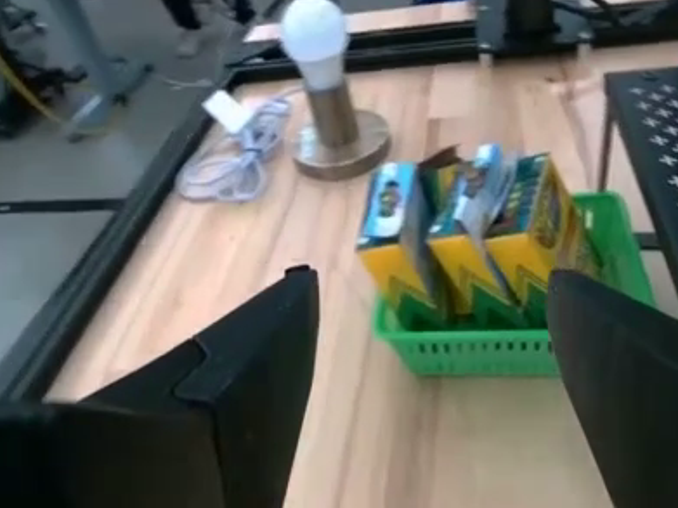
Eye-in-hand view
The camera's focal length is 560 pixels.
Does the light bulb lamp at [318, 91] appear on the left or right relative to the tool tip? Left.
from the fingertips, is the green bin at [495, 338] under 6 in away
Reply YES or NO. NO.
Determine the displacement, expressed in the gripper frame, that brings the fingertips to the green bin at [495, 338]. 2 in right, 5 in down, 6 in forward.
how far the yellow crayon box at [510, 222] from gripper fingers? ~8 in.
